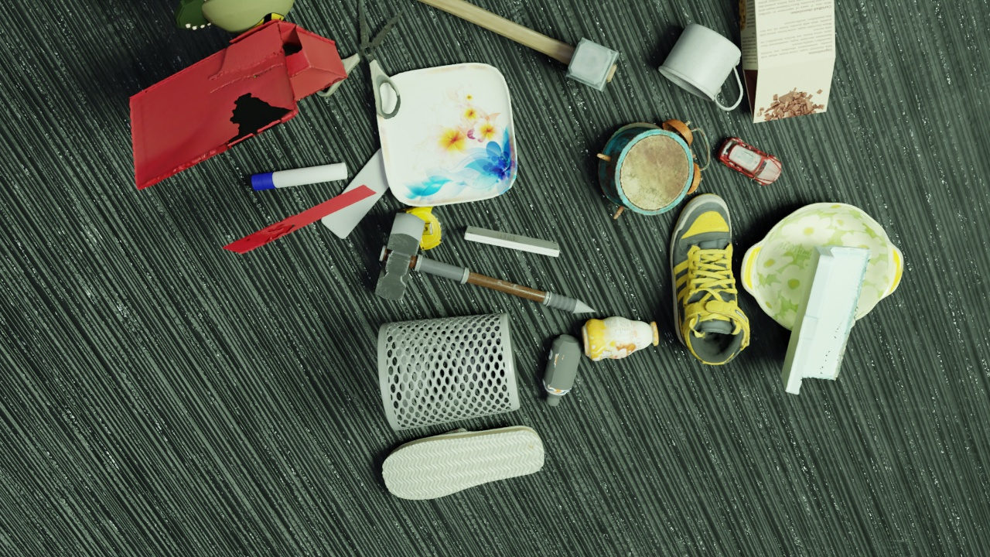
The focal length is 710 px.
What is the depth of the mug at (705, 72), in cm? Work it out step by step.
Edges: (671, 50), (742, 97)
Physical span across the line of sight ≈ 11.0 cm
Span in pixels = √((742 − 671)² + (97 − 50)²) = 85 px
Distance from the camera = focal length × physical span ÷ span in pixels = 710 × 11.0 ÷ 85 = 91.9 cm
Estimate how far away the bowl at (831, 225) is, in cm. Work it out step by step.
Edges: (767, 315), (875, 221)
Physical span across the line of sight ≈ 20.4 cm
Span in pixels = √((875 − 767)² + (315 − 221)²) = 143 px
Distance from the camera = focal length × physical span ÷ span in pixels = 710 × 20.4 ÷ 143 = 101.3 cm
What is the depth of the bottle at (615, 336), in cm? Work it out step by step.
Edges: (583, 341), (658, 333)
Physical span across the line of sight ≈ 11.2 cm
Span in pixels = √((658 − 583)² + (341 − 333)²) = 75 px
Distance from the camera = focal length × physical span ÷ span in pixels = 710 × 11.2 ÷ 75 = 106.0 cm
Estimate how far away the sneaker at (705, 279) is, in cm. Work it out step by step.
Edges: (691, 199), (721, 365)
Physical span across the line of sight ≈ 23.5 cm
Span in pixels = √((721 − 691)² + (365 − 199)²) = 169 px
Distance from the camera = focal length × physical span ÷ span in pixels = 710 × 23.5 ÷ 169 = 98.7 cm
